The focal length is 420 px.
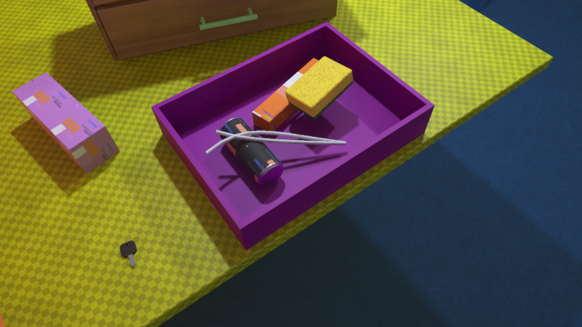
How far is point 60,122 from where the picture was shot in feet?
2.382

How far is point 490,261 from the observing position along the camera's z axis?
4.562 feet

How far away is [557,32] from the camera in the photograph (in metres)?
2.069

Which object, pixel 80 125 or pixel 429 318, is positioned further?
pixel 429 318

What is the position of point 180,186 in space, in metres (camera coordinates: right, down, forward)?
(-0.194, 0.040, 0.730)

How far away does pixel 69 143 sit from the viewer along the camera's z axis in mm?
698

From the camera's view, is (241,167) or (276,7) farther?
(276,7)

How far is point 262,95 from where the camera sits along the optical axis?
850 millimetres

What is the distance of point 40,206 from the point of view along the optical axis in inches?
28.05

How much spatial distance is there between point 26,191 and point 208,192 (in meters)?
0.336

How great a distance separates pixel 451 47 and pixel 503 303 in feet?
2.811

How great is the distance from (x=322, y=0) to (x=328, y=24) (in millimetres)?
114

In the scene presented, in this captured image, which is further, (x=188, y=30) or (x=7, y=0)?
(x=7, y=0)

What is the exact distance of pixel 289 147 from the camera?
77.0 cm

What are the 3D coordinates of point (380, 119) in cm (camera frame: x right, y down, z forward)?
(17.4, -8.6, 80.5)

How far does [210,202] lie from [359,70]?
0.398 m

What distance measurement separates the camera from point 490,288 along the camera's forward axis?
133.8 centimetres
